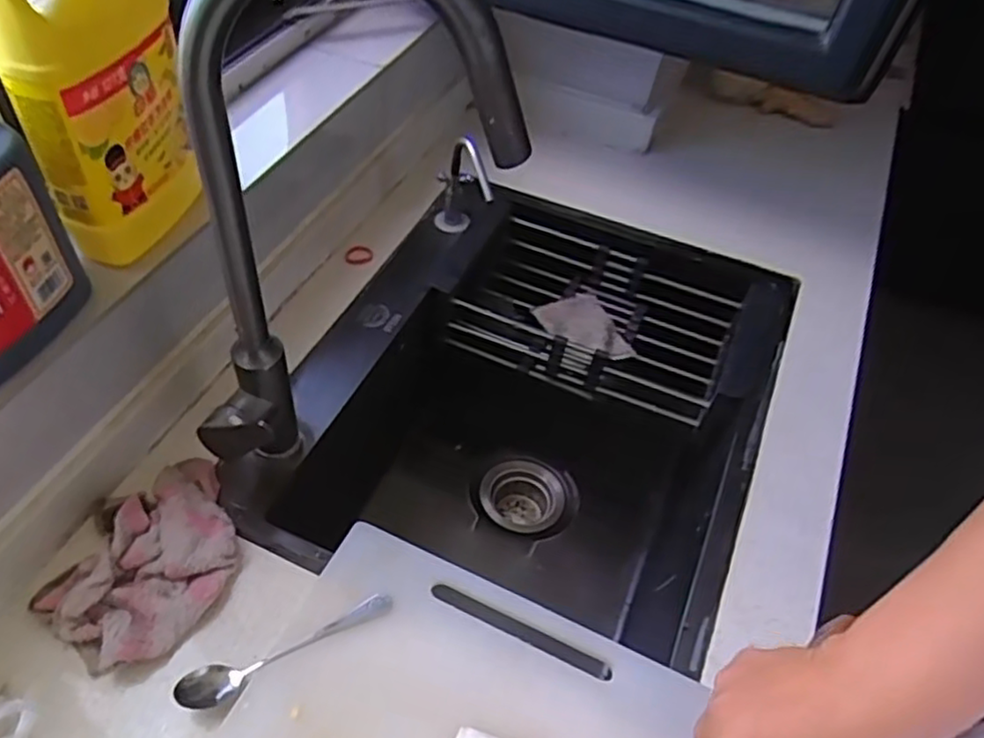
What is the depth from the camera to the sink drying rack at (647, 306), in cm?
82.2
